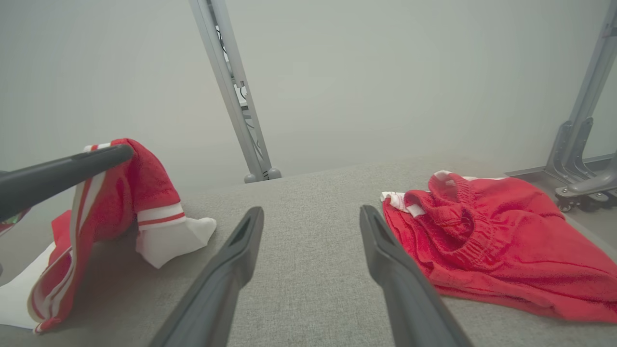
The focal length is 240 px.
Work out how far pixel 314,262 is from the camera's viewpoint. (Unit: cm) 23.6 cm.
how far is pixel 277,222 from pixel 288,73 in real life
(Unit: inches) 17.6 in.
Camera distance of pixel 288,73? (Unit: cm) 61.5 cm.
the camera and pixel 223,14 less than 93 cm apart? Yes.
